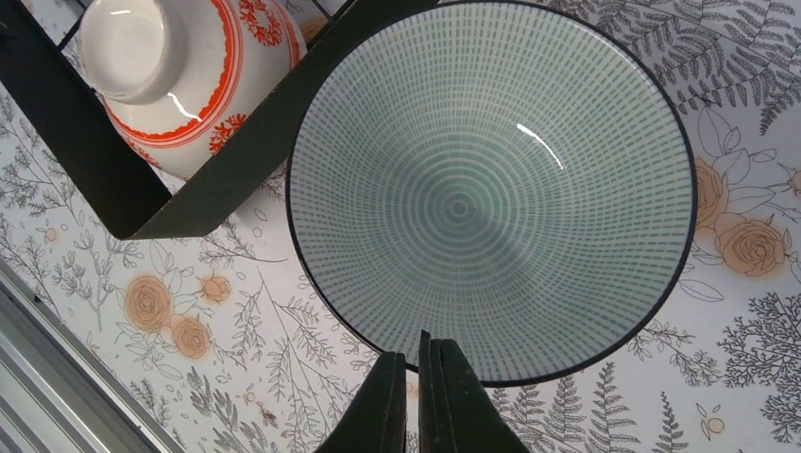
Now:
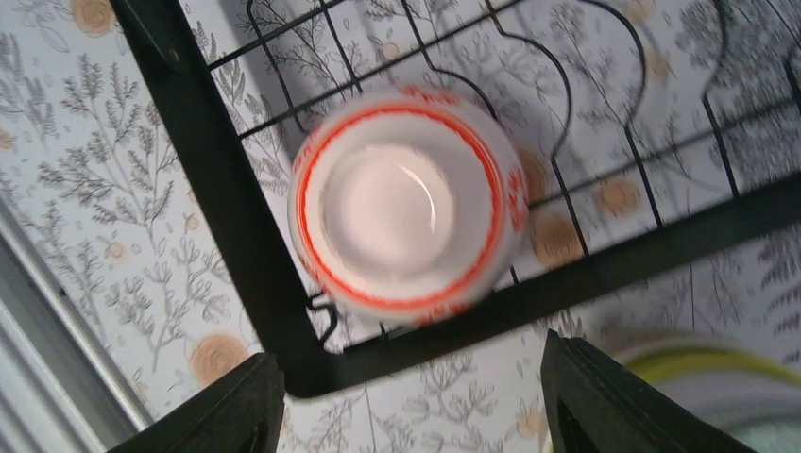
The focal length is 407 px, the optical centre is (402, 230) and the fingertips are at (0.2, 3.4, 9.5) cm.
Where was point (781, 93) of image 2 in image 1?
out of view
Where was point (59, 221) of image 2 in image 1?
[9, 227]
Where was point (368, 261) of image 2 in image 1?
[122, 88]
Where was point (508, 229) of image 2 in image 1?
[247, 37]
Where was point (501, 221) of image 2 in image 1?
[234, 26]
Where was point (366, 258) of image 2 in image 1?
[121, 85]
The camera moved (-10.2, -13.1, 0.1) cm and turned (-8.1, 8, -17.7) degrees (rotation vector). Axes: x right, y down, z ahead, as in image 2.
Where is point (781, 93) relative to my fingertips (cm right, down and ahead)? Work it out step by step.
In image 1: out of view, so can't triangulate
Depth by eye: about 19.7 cm
Right of the camera: about 18.6 cm
Down from the camera: about -6.7 cm
Offset = (right, down, depth) - fingertips = (18.6, -6.7, 19.7) - (0.2, 3.4, 9.5) = (18.4, -10.1, 10.2) cm
Between the fingers? no
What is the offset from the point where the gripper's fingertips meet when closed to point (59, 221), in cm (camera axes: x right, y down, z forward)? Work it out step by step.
In image 1: (9, 227)
Lens distortion: small
Without the rotation = (9, 227) rotated by (8.1, -8, 17.7) degrees = (-102, 9)
Shift in y = 9 - 221 = -212 px
Pixels from centre = 9 - 230 = -221 px
Depth = (focal length * move down - pixels from centre * move ahead) / shift = (407 * (-13.1) - (-221) * 0.1) / (-212) = (-5331.7 - (-22.1)) / (-212) = -5309.6 / (-212) = 25.0 cm
Right of the camera: about -21.3 cm
Down from the camera: about -0.5 cm
Offset = (right, down, depth) - fingertips = (-21.3, -0.5, 25.0) - (0.2, 3.4, 9.5) = (-21.5, -3.9, 15.5) cm
Between the fingers? no
